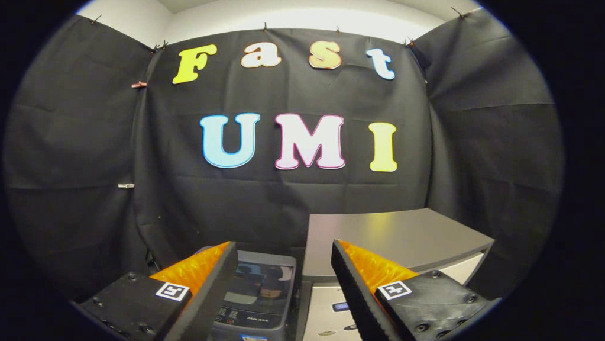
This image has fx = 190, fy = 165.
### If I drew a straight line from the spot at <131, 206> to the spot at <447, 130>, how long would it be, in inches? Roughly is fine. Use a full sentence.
In the real scene, the spot at <131, 206> and the spot at <447, 130> are separated by 74 in, point to point.

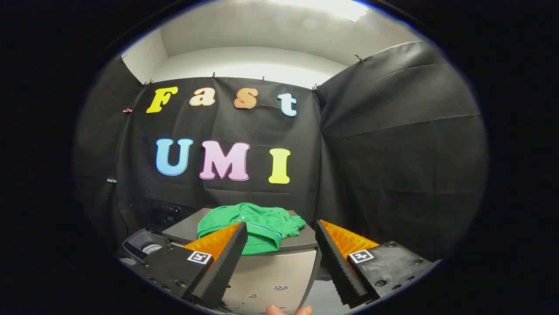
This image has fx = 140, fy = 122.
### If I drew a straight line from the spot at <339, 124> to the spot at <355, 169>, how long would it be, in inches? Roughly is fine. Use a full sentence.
In the real scene, the spot at <339, 124> and the spot at <355, 169> are separated by 16 in, point to point.

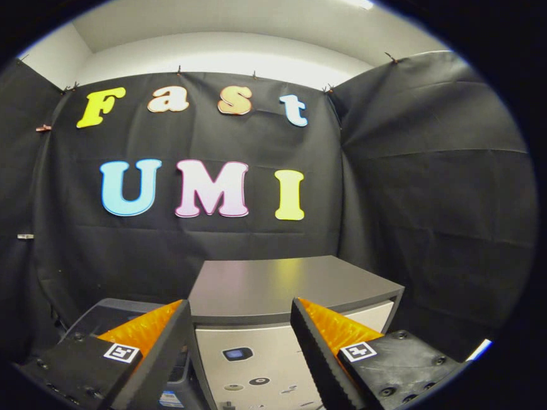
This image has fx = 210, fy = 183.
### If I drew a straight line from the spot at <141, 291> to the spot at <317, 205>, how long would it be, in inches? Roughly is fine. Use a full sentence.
In the real scene, the spot at <141, 291> and the spot at <317, 205> are separated by 42 in, point to point.

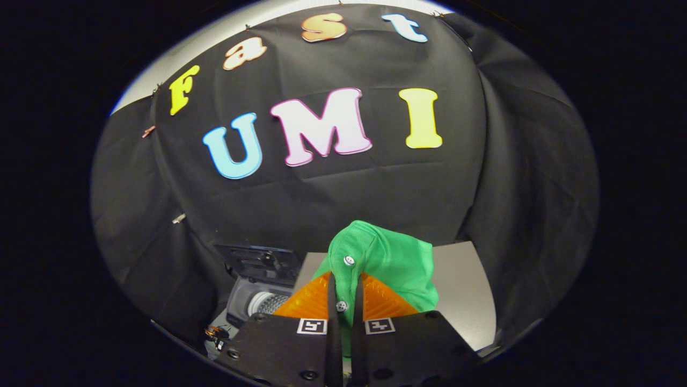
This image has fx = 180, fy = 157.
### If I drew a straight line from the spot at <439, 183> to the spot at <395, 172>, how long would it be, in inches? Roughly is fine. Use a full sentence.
In the real scene, the spot at <439, 183> and the spot at <395, 172> are separated by 9 in, point to point.

